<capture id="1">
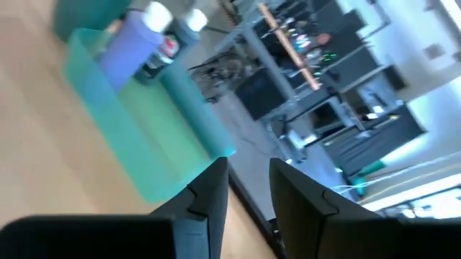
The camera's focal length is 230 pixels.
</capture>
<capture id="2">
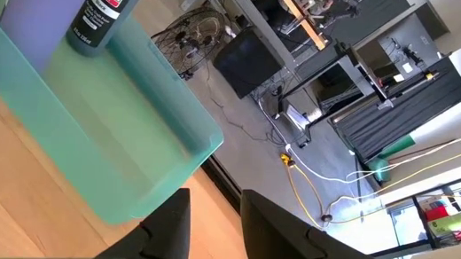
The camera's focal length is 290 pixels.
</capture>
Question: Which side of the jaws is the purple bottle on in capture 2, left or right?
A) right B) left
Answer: B) left

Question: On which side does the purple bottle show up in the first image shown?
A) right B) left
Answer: B) left

